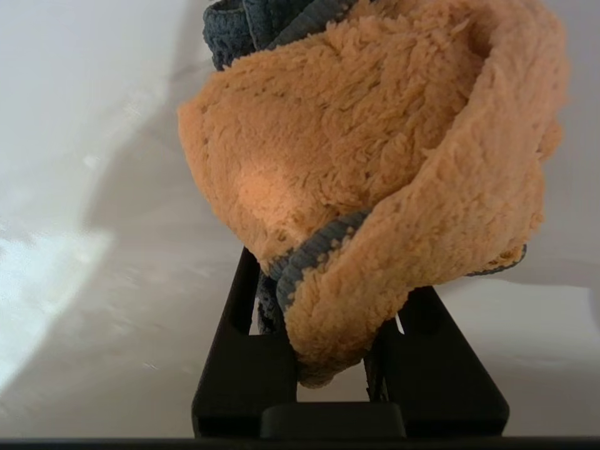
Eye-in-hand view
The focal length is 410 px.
Which is further off, the surface at (409, 352) or the surface at (218, 287)?
That's the surface at (218, 287).
Please give distance of the surface at (444, 384) from the surface at (412, 348). Give it in mm. Roughly is fine.
I'd say 9 millimetres.
Would you say the surface at (444, 384) lies more than 34 millimetres from where the camera is? True or false?
True
Find the real distance, not the image one, between the surface at (210, 399) and the surface at (383, 419). Give it in mm. Roughly is fine.
approx 30 millimetres
Depth reading at the surface at (383, 419)? Give it in mm. Roughly is fine.
Around 61 millimetres.
Can you estimate how far the surface at (245, 382) is from the surface at (409, 352)? Give it in mm. Roughly is fine.
Just about 32 millimetres.
